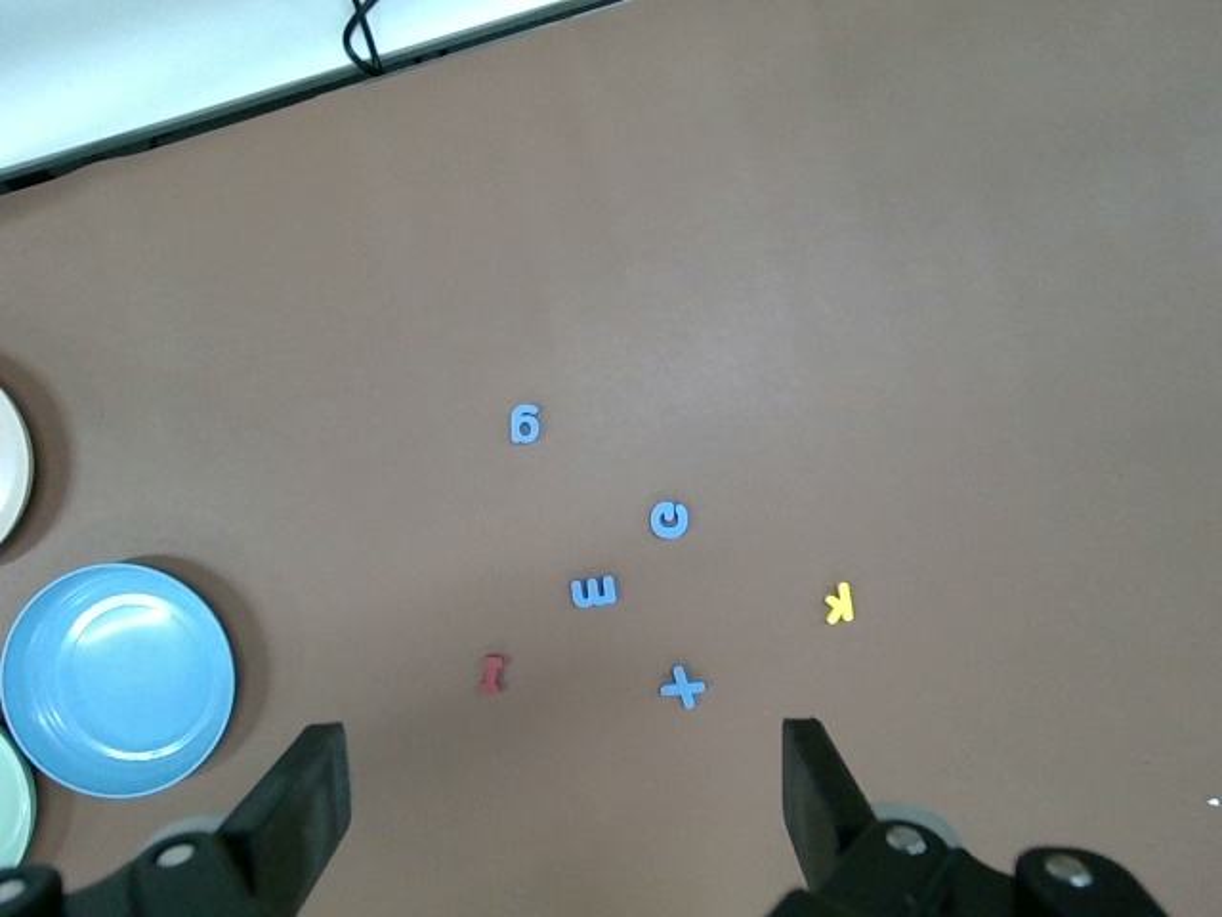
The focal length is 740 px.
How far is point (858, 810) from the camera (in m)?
0.12
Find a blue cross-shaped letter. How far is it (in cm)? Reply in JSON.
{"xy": [684, 688], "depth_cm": 62.0}
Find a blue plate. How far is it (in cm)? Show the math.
Position in the image: (117, 679)
Edge pixels: (117, 564), (117, 797)
Span in pixels = 797 - 564 = 233 px
Actual span: about 19.6 cm
Distance from the camera = focal length * actual span / span in pixels = 740 * 19.6 / 233 = 62.2 cm
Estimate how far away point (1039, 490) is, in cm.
61.1
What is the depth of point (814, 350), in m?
0.61
